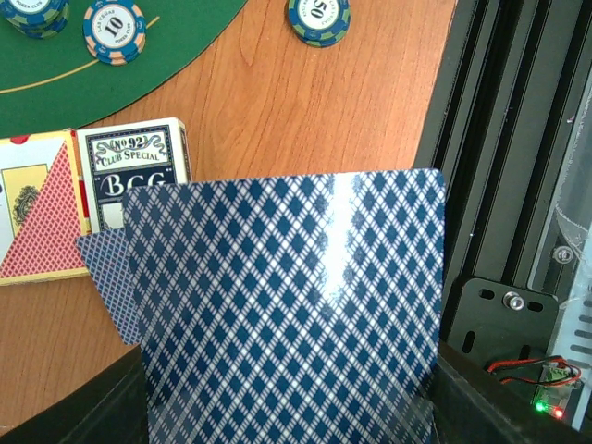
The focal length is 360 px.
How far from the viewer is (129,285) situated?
0.234 m

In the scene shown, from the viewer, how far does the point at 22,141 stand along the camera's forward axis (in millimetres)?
224

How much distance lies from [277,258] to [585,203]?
0.281 metres

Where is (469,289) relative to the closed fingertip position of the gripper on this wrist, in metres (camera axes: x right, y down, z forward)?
(0.120, 0.011, 0.151)

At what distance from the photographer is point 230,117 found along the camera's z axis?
245mm

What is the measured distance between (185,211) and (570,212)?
0.928 feet

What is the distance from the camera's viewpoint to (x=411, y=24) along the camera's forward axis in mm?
243

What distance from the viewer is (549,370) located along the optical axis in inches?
9.69

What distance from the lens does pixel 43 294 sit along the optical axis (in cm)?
25.0

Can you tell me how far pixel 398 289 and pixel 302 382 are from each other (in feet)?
0.080

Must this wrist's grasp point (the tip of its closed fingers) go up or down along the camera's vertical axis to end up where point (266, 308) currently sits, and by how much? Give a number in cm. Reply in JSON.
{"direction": "up", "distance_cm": 1.9}

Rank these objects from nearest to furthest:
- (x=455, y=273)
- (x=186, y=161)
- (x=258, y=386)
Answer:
(x=258, y=386) < (x=186, y=161) < (x=455, y=273)

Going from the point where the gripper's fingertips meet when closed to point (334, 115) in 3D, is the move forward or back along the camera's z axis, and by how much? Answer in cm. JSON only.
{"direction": "forward", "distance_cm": 15.0}

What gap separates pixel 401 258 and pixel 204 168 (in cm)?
20.2

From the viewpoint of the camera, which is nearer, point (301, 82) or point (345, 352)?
point (345, 352)

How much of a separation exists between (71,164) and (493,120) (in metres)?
0.282

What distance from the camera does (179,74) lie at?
0.799 ft

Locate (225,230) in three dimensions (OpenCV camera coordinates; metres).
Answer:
(-0.012, 0.001, 0.063)

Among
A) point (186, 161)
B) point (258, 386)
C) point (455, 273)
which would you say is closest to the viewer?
point (258, 386)

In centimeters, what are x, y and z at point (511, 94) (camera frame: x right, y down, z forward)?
(15.3, -9.0, 25.0)

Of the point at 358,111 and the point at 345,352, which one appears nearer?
the point at 345,352

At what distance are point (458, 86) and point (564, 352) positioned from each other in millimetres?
206

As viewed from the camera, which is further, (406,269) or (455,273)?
(455,273)

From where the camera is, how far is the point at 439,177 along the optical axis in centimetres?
6.8

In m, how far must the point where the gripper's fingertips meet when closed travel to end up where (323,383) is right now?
0.030

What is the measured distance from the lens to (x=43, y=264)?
229 mm

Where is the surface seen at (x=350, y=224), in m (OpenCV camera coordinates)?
(0.010, 0.000, 0.064)
